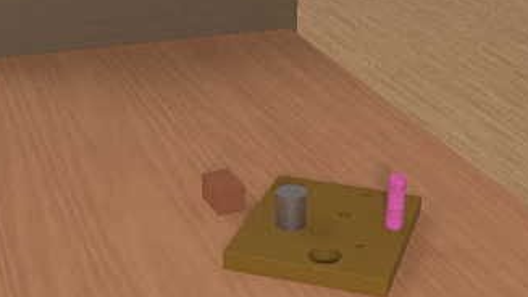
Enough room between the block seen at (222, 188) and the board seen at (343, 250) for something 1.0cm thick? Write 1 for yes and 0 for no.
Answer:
1
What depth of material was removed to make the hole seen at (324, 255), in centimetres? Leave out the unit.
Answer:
1.4
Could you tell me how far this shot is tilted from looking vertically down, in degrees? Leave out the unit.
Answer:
66
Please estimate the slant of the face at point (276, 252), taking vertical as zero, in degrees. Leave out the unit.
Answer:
89
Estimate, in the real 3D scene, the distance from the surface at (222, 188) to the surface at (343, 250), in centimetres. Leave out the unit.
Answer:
15.7
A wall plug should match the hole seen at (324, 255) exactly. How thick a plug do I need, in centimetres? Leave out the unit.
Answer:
3.0
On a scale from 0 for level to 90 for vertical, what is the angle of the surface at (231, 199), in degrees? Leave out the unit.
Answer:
89
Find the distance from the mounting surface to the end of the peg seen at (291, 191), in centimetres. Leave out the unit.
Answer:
3.4
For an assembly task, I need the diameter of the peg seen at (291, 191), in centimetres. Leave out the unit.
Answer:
2.9
